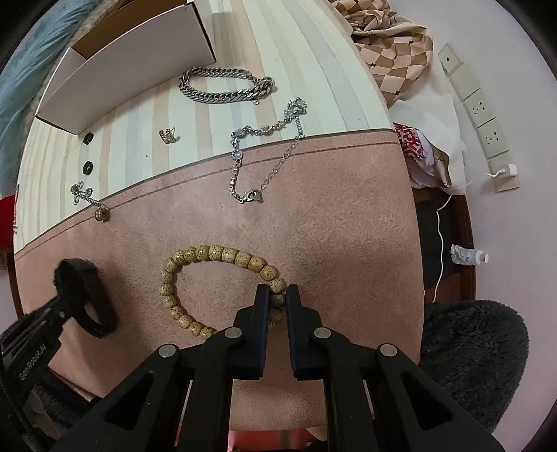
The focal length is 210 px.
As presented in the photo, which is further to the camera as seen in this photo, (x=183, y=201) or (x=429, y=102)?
(x=429, y=102)

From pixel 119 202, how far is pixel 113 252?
0.040m

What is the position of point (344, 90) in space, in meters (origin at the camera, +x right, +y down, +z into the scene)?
(0.051, -0.111, 0.130)

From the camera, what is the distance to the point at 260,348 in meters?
0.071

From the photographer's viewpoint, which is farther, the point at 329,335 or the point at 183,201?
the point at 183,201

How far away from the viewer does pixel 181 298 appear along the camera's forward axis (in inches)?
5.21

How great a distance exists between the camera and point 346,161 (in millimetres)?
129

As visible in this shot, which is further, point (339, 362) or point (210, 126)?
point (210, 126)

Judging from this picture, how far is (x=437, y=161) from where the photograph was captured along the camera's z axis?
15.18 inches

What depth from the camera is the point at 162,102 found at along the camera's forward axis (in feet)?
0.447

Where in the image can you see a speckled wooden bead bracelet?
[216,289]

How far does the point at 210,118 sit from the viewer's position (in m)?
0.134

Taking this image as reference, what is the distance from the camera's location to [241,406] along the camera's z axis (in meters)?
0.129

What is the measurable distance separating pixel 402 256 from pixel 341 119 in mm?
104

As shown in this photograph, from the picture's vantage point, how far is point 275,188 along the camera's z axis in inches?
5.15

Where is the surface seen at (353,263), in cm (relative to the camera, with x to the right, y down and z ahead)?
(4.8, 1.7, 12.8)

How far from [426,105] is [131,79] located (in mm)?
632

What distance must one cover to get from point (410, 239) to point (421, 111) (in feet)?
1.599
